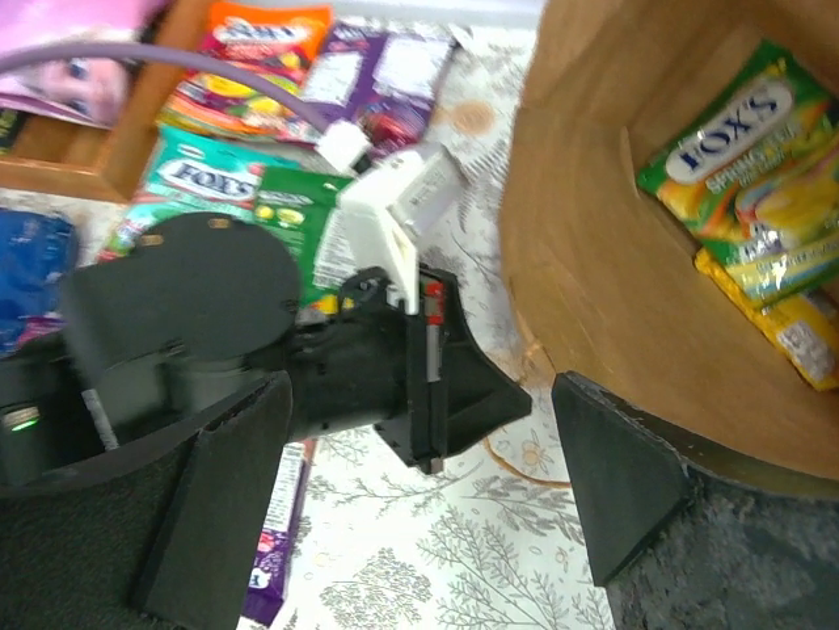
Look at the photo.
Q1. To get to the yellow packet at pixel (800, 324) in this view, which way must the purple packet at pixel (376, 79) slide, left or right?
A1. right

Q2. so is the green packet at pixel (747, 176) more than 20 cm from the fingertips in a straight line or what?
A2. Yep

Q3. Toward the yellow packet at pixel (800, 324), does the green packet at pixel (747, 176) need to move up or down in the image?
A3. down

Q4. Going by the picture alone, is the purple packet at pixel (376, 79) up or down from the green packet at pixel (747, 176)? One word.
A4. up

